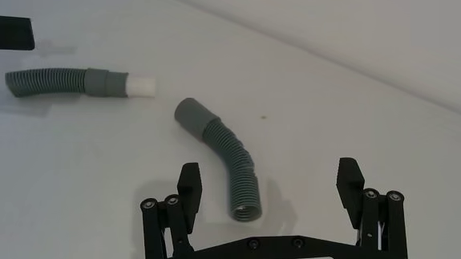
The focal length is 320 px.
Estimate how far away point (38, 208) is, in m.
0.22
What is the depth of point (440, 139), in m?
0.35
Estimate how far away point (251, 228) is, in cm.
24.2
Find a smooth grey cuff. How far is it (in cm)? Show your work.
Location: (100, 82)
Edge pixels: (84, 81), (125, 84)
Size in pixels = √((125 - 84)² + (84 - 81)²) = 41 px
Actual size ≈ 3.6 cm
Depth = focal length × actual size / size in pixels = 320 × 3.6 / 41 = 28.1 cm
